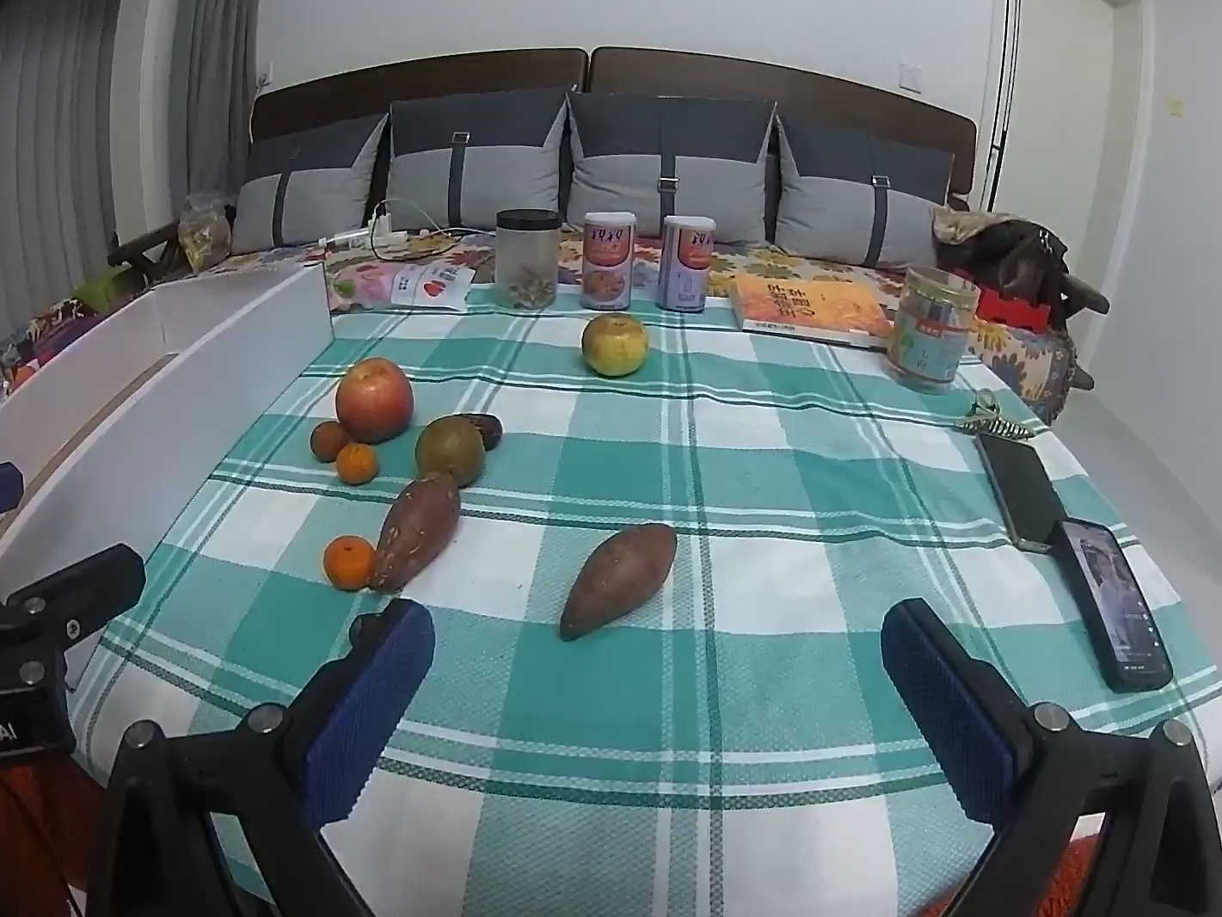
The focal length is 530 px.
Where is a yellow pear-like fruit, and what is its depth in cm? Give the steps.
Location: (615, 345)
Opposite edges: (581, 344), (648, 344)
Apparent span = 648 - 581 = 67 px
Actual span ≈ 6.2 cm
Depth = focal length · actual span / apparent span = 530 · 6.2 / 67 = 49.0 cm
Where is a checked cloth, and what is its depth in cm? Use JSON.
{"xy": [711, 784], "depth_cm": 19.6}
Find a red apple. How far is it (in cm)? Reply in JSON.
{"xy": [371, 396], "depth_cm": 35.9}
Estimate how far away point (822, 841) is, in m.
0.172
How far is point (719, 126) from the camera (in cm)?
124.7
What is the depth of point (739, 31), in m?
1.250
